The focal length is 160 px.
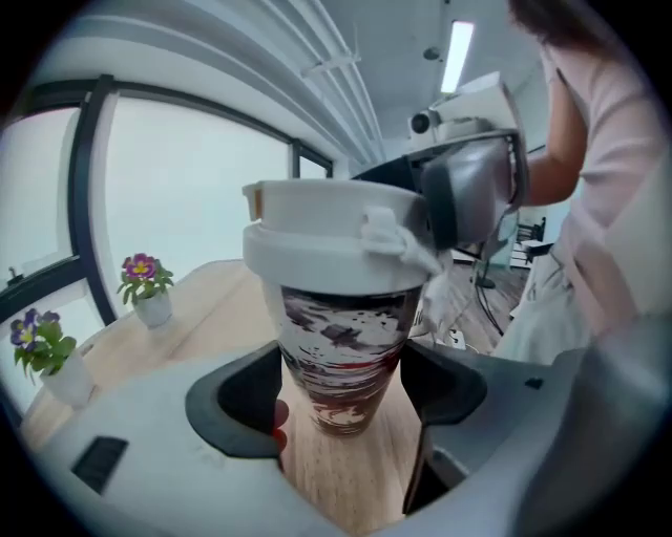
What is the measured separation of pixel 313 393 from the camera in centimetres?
8.9

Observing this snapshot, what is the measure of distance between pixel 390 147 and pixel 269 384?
3623 mm

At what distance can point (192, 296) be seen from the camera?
0.352 m

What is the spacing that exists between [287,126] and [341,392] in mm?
1813

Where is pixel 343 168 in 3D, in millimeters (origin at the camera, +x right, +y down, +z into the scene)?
(72, -1510, 2209)

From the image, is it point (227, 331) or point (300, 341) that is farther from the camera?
point (227, 331)

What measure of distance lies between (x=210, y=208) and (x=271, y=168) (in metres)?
0.730

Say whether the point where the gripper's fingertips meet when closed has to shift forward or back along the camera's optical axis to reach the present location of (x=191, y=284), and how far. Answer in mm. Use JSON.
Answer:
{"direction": "forward", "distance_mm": 314}

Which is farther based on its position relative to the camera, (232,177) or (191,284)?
(232,177)

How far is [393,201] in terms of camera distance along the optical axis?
52 mm

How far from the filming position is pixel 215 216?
931mm

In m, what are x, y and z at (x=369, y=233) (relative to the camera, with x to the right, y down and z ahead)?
(0.010, -0.011, 0.050)

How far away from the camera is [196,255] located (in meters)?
0.845

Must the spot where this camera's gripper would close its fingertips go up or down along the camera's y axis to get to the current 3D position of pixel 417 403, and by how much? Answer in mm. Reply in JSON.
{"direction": "down", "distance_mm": 38}

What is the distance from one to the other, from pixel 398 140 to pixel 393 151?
0.866 feet

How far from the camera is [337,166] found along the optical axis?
222.0 cm

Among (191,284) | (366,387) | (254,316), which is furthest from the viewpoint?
(191,284)

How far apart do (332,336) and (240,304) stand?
0.353 m

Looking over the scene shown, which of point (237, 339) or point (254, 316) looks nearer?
point (237, 339)

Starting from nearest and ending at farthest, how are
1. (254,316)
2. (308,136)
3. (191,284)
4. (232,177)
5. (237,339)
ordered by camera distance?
(237,339), (254,316), (191,284), (232,177), (308,136)

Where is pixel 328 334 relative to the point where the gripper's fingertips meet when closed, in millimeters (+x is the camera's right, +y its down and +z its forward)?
(-13, -25, -46)

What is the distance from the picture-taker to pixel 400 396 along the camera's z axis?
14.0 centimetres

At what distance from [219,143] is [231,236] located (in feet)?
2.342

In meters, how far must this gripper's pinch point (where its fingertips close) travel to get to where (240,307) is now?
0.312

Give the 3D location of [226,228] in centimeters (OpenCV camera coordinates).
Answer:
(-84.7, -28.7, 102.6)

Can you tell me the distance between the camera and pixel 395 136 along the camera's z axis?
247.8 cm

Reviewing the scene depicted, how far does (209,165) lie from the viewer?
0.790 meters
